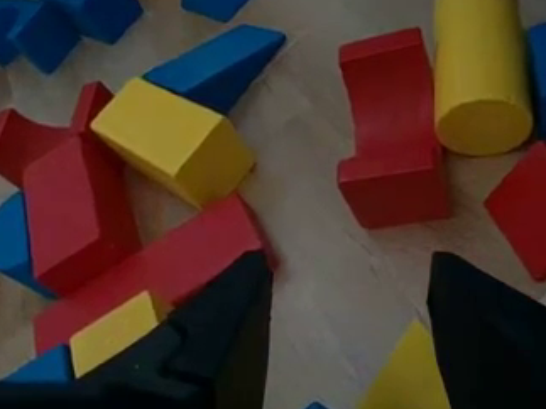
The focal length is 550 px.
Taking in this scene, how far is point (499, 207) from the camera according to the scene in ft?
0.544

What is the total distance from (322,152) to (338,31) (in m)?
0.068

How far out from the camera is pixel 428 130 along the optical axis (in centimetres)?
17.9

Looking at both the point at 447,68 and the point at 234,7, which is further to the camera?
the point at 234,7

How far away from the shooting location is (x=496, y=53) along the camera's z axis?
166 mm

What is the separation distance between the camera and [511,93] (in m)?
0.159

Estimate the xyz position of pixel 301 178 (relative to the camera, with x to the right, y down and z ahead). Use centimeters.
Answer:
(1.1, -1.0, 21.0)

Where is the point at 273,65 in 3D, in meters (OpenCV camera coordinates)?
(0.000, -0.065, 0.251)

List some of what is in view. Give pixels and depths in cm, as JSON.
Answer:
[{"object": "yellow block", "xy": [414, 401], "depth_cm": 13.6}]

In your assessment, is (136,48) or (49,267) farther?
(136,48)

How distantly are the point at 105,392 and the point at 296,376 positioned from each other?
5.52 inches

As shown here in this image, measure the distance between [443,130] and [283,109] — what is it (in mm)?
80

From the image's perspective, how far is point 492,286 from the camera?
8.6 cm

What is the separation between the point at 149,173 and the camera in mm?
225

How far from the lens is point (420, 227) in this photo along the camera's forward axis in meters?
0.180

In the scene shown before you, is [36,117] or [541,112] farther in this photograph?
[36,117]

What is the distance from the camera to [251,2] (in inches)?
11.16

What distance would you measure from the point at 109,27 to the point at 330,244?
7.79 inches
